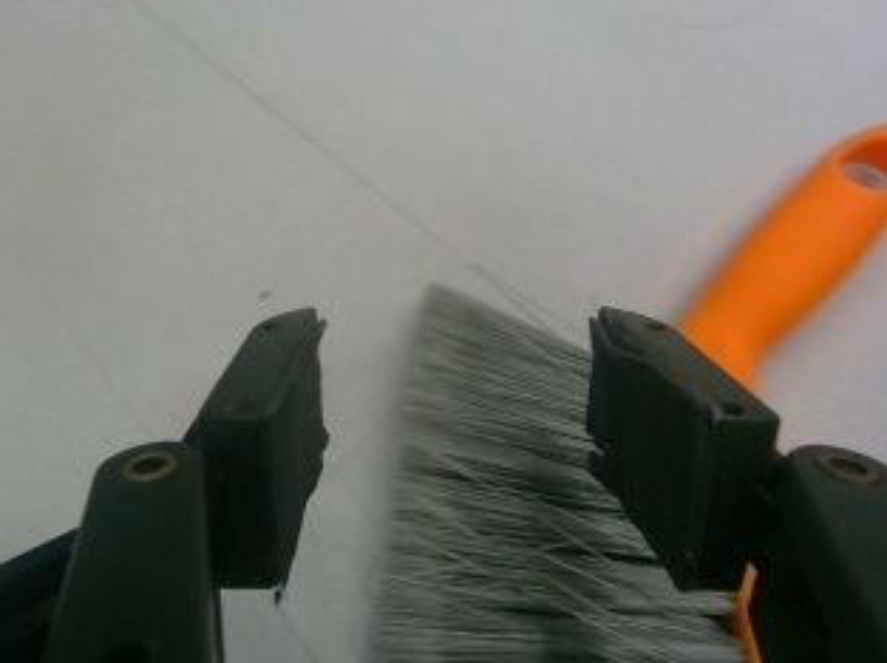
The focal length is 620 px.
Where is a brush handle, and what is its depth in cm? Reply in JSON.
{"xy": [814, 236], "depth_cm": 16.1}
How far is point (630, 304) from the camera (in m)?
0.16
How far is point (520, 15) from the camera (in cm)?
23.4
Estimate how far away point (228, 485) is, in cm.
7.2
